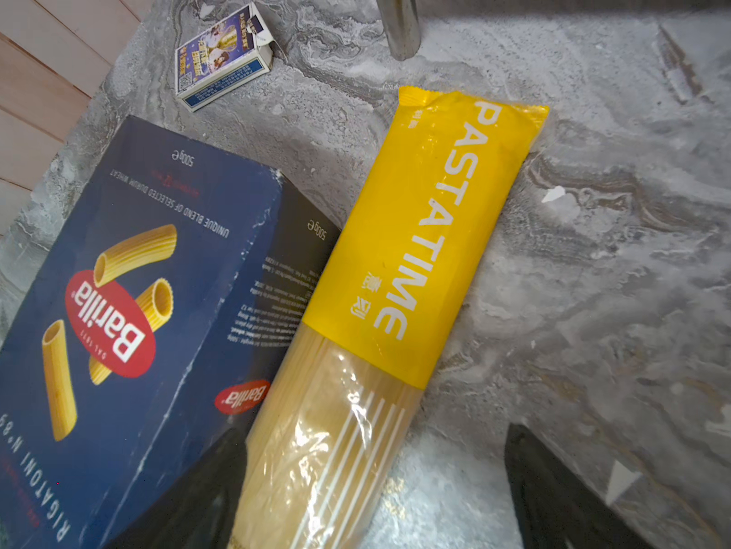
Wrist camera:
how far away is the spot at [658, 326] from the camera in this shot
roughly 140 millimeters
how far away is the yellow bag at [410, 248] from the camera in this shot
roughly 155 millimeters
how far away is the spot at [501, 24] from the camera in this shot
roughly 205 millimeters
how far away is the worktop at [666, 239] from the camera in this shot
roughly 147 millimeters
